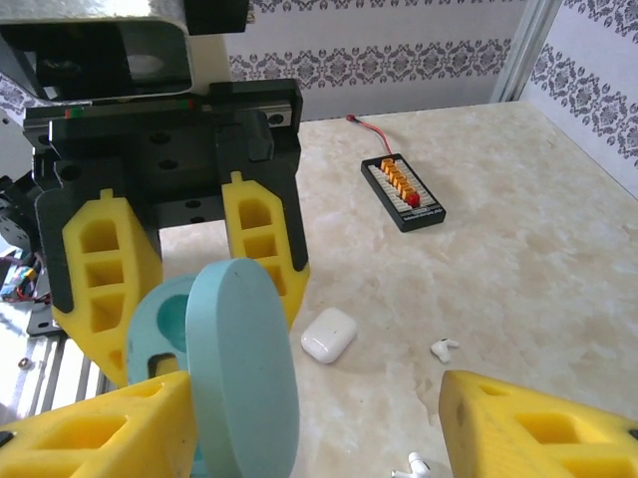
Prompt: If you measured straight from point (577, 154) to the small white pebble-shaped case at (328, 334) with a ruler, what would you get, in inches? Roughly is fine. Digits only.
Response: 22

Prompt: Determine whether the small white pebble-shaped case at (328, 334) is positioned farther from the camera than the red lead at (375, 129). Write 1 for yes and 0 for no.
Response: 0

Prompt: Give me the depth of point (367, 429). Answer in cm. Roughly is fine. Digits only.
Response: 37

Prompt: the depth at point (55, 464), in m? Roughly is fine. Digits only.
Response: 0.06

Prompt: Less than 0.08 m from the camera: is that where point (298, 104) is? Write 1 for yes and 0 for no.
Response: 0

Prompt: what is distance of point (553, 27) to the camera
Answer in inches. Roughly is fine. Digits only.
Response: 27

